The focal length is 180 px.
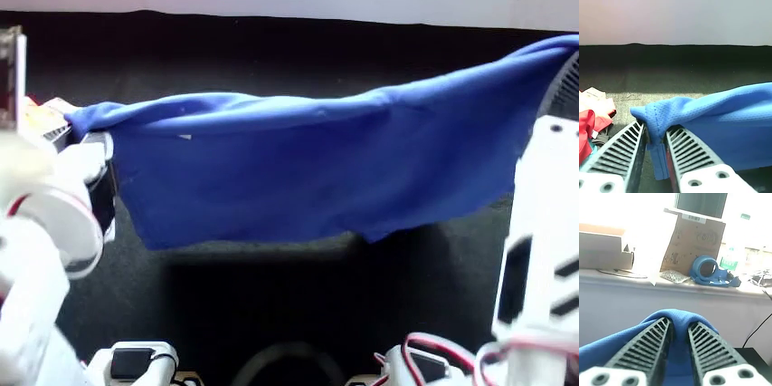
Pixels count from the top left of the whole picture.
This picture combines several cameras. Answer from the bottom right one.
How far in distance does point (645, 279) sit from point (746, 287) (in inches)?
14.48

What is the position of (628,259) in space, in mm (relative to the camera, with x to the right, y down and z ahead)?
(-134, -87, 533)

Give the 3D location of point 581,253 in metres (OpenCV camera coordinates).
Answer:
(-0.245, -0.095, 0.493)

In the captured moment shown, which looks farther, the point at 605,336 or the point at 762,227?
the point at 762,227

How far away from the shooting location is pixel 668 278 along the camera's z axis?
553 mm

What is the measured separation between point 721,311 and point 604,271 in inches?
15.63

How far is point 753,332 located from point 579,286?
2.046 feet

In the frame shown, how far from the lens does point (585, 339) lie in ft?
1.86

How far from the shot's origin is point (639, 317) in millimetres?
576

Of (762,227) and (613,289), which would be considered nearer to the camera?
(613,289)

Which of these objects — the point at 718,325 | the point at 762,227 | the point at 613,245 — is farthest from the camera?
the point at 762,227

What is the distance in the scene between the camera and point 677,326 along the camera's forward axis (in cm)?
12.8

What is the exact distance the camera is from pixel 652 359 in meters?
0.09

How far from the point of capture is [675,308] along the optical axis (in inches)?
23.14

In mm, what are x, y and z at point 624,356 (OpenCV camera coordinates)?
(-24, 32, 89)

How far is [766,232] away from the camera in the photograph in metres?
1.07

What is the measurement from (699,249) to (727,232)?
0.640 ft

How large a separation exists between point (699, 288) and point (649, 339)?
0.47 m

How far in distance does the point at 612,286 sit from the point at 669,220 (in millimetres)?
251

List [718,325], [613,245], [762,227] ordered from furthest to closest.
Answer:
[762,227] > [718,325] > [613,245]

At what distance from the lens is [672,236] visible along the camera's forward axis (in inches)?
22.05

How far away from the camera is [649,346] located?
0.323ft
